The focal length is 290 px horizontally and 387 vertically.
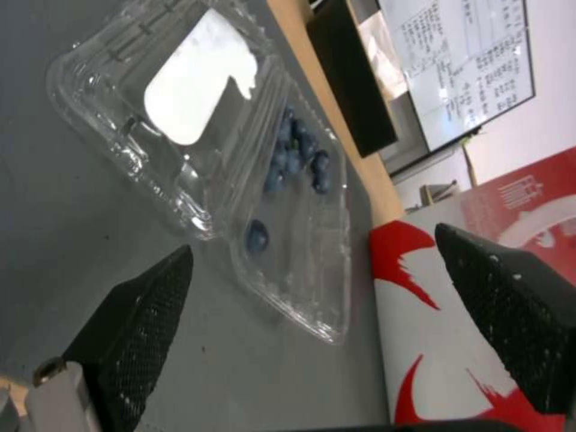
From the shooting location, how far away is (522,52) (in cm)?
230.8

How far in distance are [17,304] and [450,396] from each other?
0.369 meters

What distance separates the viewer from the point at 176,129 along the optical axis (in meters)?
0.162

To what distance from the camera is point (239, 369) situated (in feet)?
0.595

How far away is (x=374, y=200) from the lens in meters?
0.590

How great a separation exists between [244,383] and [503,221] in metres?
0.350

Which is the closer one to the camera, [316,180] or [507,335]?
[507,335]

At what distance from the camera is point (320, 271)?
1.003 feet

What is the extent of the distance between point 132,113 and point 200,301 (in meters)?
0.090

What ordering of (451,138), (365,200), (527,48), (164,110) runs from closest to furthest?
(164,110) → (365,200) → (527,48) → (451,138)

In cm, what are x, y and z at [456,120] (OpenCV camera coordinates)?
(160.0, -69.6, 274.2)

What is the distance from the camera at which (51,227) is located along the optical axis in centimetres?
11.9

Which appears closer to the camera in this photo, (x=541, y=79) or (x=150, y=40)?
(x=150, y=40)

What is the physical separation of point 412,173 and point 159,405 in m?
3.388

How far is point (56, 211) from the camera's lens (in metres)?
0.122

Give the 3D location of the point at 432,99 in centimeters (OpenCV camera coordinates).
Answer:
(133.0, -82.2, 267.2)

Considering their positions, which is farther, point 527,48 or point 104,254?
point 527,48

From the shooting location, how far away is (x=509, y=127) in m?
2.644

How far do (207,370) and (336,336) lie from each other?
0.162 metres

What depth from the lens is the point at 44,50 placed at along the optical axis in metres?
0.135

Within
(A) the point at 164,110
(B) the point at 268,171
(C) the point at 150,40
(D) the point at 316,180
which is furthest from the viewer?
(D) the point at 316,180

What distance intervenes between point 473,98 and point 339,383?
9.692ft

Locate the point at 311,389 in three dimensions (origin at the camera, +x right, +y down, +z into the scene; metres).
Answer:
(0.019, 0.105, 0.238)
